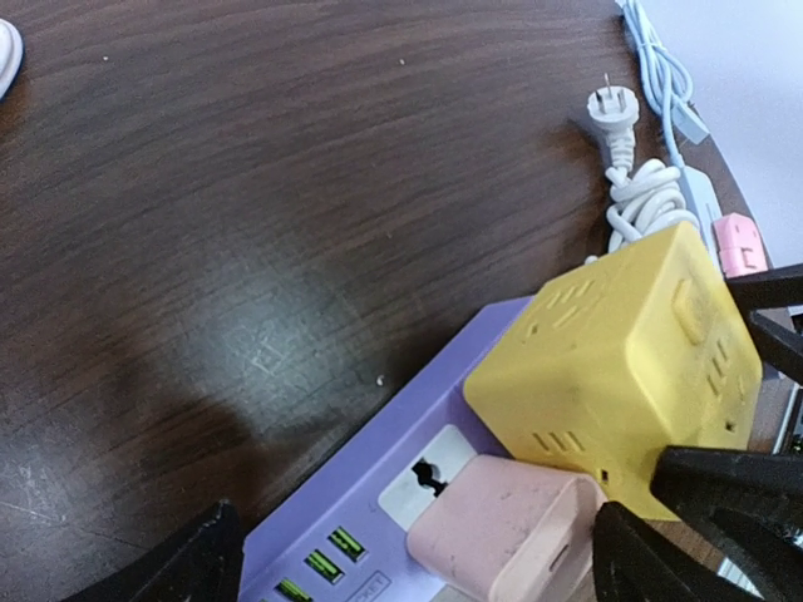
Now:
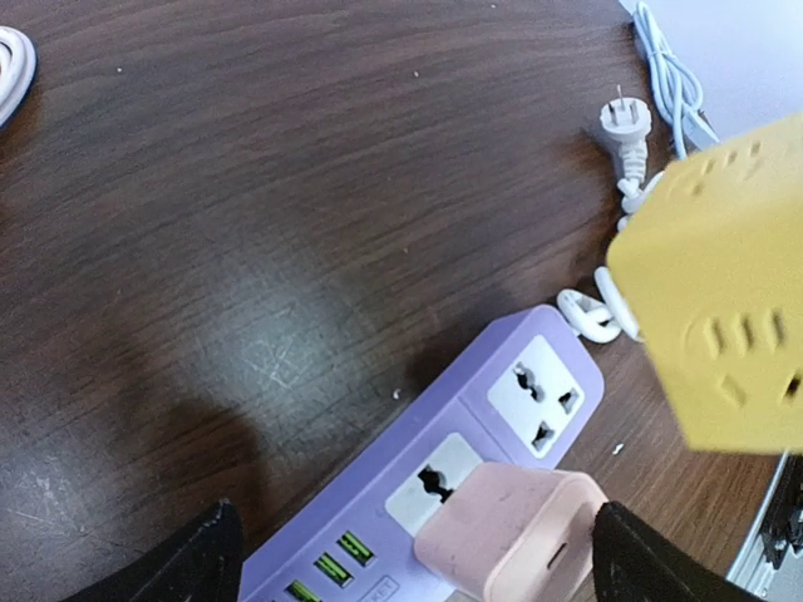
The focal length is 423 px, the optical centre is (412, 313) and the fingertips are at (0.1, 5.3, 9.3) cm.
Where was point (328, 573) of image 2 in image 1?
[318, 570]
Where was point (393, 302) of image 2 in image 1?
[377, 288]
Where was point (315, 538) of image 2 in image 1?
[305, 535]
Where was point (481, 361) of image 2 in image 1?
[476, 350]
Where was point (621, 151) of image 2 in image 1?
[609, 139]
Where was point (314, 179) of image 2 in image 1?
[298, 165]
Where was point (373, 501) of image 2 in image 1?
[365, 496]
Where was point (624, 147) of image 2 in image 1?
[611, 135]
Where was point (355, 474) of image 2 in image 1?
[345, 467]
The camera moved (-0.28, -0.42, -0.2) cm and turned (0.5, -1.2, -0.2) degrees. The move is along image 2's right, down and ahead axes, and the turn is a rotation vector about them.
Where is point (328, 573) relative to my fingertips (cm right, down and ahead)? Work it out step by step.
In image 1: (318, 570)
Lens distortion: too large to triangulate
Estimated depth ≈ 10.5 cm
Right of the camera ≈ -2.4 cm
Down from the camera ≈ 7.5 cm
From the fingertips = (right, down, depth) - fingertips = (-2.4, 7.5, 10.5) - (0.1, 5.3, 9.3) = (-2.5, 2.2, 1.2) cm
Would the fingertips close on that exact spot? no
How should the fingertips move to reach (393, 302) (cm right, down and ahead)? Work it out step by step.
In image 1: (377, 288)
Lens distortion: too large to triangulate
Estimated depth ≈ 16.6 cm
Right of the camera = (x - centre x) × depth / focal length = (393 - 412) × 16.6 / 423 = -0.7 cm
Down from the camera = (y - centre y) × depth / focal length = (302 - 313) × 16.6 / 423 = -0.4 cm
From the fingertips = (right, down, depth) - fingertips = (-0.7, -0.4, 16.6) - (0.1, 5.3, 9.3) = (-0.8, -5.7, 7.3) cm
Would the fingertips close on that exact spot? no
